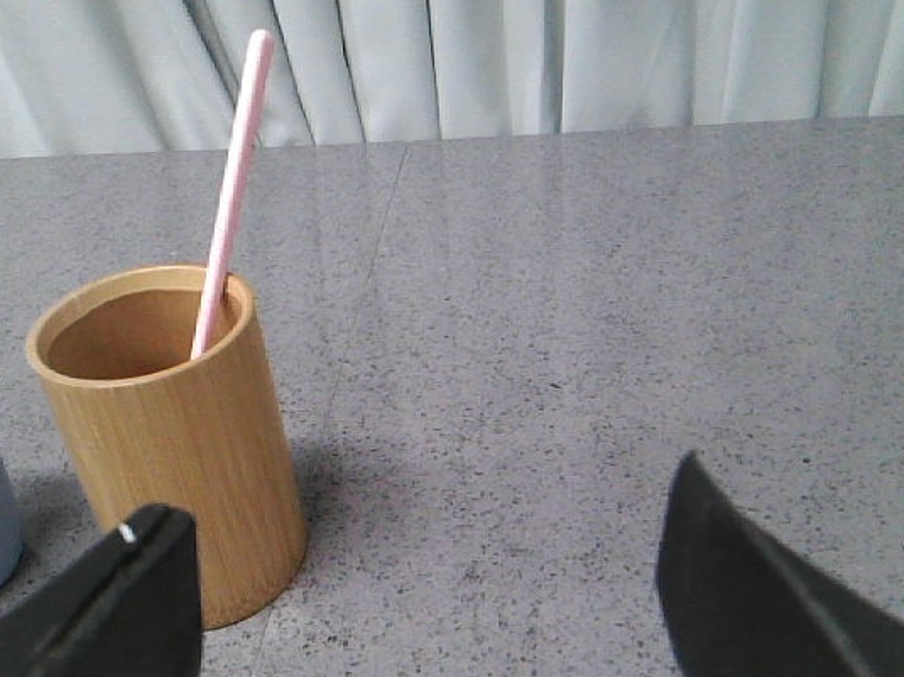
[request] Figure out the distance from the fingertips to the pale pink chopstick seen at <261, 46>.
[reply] 24.1 centimeters
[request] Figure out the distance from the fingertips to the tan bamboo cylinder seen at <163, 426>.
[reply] 19.0 centimeters
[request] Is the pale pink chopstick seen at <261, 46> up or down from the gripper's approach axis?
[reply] up
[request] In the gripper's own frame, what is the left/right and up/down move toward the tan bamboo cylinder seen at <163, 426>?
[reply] left 8.8 centimeters; down 6.0 centimeters
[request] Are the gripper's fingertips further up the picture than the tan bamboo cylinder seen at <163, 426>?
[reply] no
